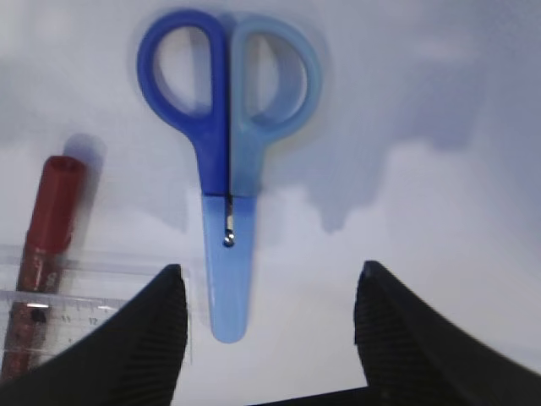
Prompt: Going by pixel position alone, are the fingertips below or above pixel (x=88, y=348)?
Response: Above.

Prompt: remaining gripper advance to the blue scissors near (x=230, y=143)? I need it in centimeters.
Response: 2.5 cm.

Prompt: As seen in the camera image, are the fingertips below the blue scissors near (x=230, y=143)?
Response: Yes.

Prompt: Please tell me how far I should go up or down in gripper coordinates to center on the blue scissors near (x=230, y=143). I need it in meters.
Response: Up 0.032 m.

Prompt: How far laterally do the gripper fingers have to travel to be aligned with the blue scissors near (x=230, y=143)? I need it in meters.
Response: Left 0.011 m.

